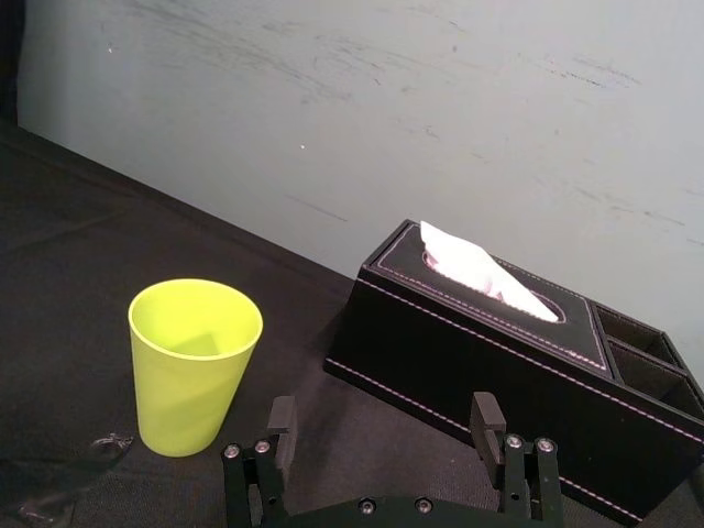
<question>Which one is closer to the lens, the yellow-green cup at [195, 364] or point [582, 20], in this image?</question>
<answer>the yellow-green cup at [195, 364]</answer>
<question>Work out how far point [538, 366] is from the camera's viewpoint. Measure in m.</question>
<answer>0.270 m</answer>
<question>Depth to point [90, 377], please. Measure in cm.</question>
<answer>26.0 cm</answer>
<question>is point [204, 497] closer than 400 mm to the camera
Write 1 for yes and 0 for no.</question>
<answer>1</answer>
